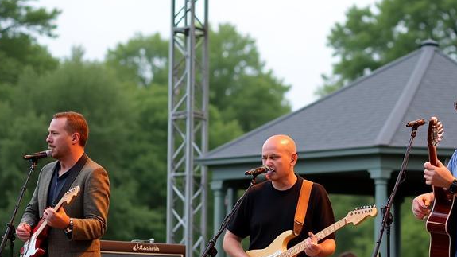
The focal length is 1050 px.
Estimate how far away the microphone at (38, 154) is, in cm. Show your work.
Edges: (23, 158), (50, 153)
True span across the view ≈ 18.5 cm
Apparent span = sqrt((50 - 23)^2 + (158 - 153)^2) = 27 px
Depth = focal length * true span / apparent span = 1050 * 18.5 / 27 = 719.4 cm
